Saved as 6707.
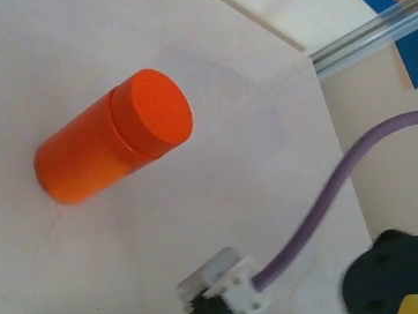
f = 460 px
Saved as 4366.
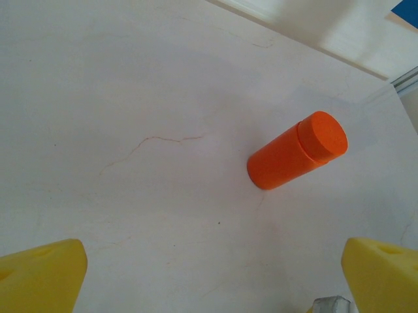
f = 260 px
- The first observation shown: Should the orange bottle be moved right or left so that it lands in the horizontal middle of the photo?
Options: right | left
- right
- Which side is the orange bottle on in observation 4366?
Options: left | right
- right
